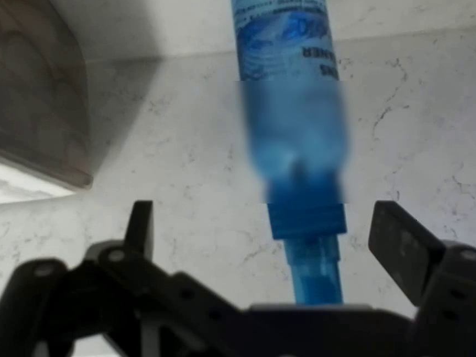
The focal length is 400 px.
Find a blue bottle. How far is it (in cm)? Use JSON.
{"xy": [293, 103], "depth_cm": 12.4}
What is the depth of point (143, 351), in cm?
9.9
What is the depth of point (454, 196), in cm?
20.7
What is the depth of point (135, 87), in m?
0.227
